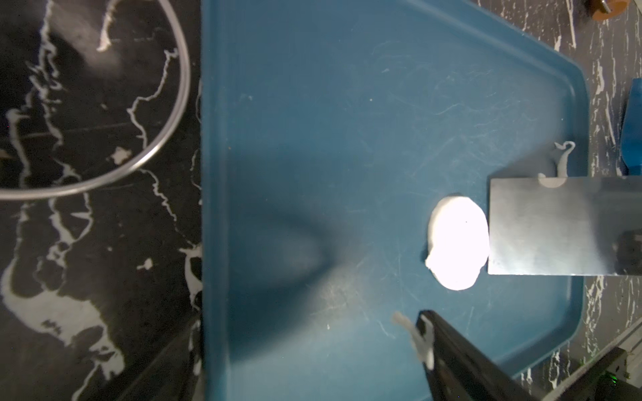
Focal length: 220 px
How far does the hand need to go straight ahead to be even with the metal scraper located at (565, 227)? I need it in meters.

Approximately 0.077 meters.

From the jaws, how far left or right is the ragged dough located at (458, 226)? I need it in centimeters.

It's 10.0 centimeters right.

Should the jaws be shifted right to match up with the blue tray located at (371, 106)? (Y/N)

Y

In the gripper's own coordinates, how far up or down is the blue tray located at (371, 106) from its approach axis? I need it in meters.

Move 0.073 meters up.

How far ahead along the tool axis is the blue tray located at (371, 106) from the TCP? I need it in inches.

Around 2.9 inches to go.

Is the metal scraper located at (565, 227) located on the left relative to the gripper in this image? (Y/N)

N

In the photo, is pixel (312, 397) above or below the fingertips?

Pixel (312, 397) appears below the fingertips in the photo.

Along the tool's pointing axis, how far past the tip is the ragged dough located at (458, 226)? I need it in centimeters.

6.8 centimeters along the approach axis.

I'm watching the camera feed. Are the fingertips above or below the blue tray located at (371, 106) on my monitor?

In the 2D image, the fingertips are below the blue tray located at (371, 106).

